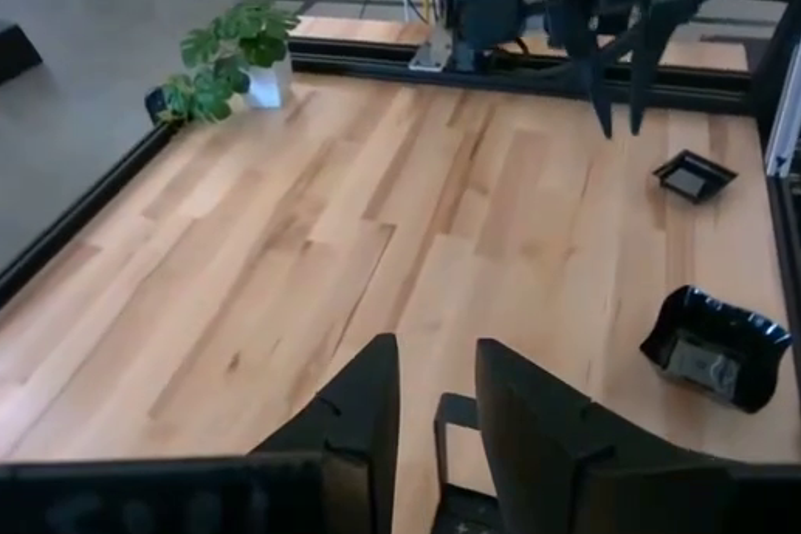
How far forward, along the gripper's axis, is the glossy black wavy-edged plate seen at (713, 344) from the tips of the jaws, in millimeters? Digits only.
268
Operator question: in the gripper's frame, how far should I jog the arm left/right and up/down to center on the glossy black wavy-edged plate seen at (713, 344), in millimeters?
249 to the right, 141 down
